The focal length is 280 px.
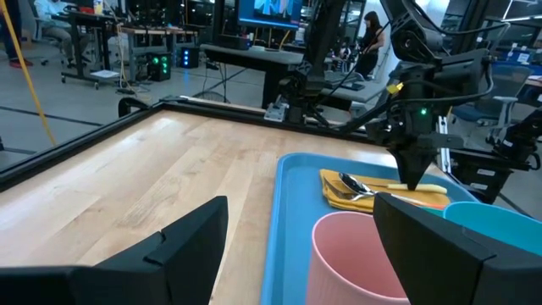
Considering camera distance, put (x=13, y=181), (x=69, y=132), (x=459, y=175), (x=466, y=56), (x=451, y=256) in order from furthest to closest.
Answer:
1. (x=69, y=132)
2. (x=459, y=175)
3. (x=466, y=56)
4. (x=13, y=181)
5. (x=451, y=256)

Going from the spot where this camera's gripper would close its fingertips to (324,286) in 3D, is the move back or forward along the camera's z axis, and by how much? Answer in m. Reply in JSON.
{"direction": "forward", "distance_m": 0.060}

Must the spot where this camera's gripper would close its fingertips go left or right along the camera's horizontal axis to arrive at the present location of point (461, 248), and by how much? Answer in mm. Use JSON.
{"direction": "right", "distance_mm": 34}

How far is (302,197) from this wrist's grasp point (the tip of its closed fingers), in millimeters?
337

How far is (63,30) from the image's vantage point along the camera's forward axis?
386.1cm

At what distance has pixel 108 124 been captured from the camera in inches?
22.13

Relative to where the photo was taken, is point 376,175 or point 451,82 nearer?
point 451,82

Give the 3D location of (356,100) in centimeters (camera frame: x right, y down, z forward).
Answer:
(31.8, -20.8, 104.1)

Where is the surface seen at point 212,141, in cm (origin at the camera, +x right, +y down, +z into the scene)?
(-13.1, -2.9, 59.8)

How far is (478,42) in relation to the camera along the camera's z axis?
623 mm

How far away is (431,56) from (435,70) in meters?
0.024

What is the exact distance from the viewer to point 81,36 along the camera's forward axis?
12.486 feet

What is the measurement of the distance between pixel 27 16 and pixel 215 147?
500.0cm

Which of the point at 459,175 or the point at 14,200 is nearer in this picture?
the point at 14,200

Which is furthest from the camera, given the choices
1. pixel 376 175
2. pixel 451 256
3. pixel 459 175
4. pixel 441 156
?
pixel 459 175

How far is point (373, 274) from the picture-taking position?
0.220 meters

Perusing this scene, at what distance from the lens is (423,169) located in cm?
46.5

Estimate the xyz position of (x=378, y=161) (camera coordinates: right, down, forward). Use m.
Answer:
(0.243, 0.014, 0.629)

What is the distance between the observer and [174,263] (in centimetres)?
6.4

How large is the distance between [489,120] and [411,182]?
3.826 metres

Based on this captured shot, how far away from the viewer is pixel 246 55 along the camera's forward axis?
1.203m

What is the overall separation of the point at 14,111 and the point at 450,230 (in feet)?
12.239

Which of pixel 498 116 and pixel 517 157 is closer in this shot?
pixel 517 157

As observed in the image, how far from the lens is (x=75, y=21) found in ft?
11.916

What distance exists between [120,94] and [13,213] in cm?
395.8

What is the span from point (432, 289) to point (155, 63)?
4813mm

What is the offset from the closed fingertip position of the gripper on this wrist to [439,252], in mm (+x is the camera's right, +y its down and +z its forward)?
(33, 6, -39)
